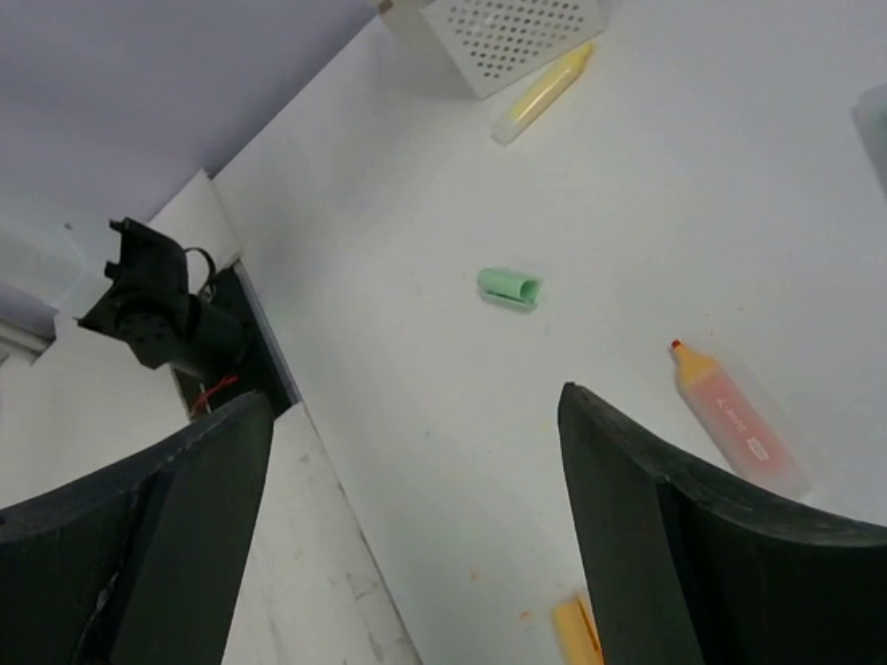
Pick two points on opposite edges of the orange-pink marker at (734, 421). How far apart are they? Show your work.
Actual size ≈ 2.6 cm
Edges: (712, 439), (752, 407)
Apparent size = sqrt((752 - 712)^2 + (439 - 407)^2) = 51 px
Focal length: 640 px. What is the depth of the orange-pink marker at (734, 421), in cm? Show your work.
Depth = focal length * actual size / apparent size = 640 * 2.6 / 51 = 32.6 cm
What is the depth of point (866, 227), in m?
0.342
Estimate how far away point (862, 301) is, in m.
0.327
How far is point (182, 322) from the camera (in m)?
0.494
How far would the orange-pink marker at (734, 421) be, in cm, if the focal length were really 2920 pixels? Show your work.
Depth = focal length * actual size / apparent size = 2920 * 2.6 / 51 = 148.9 cm
